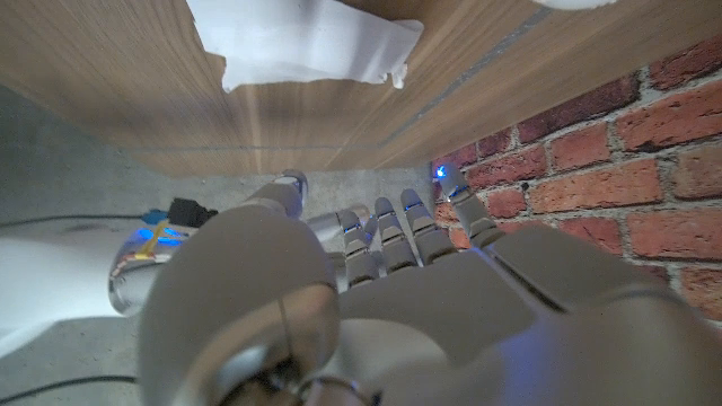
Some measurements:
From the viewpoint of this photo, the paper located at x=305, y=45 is 23 centimetres away.
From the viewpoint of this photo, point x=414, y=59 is 27 centimetres away.
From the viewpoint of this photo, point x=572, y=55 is 30 centimetres away.
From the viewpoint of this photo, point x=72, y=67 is 22 centimetres away.
